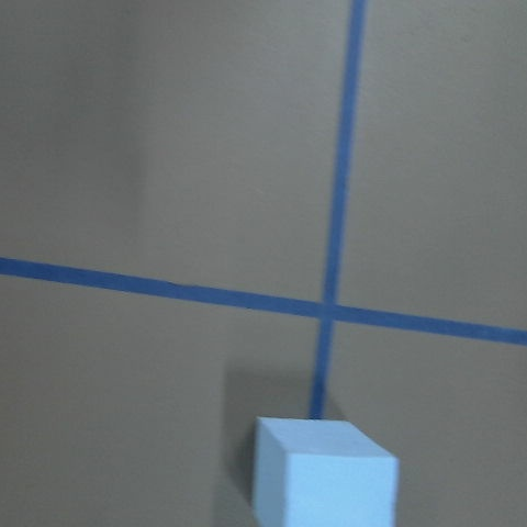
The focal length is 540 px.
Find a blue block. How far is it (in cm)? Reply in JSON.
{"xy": [322, 472], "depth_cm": 26.9}
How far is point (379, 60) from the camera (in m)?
0.336
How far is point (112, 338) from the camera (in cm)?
32.2
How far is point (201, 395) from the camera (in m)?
0.329
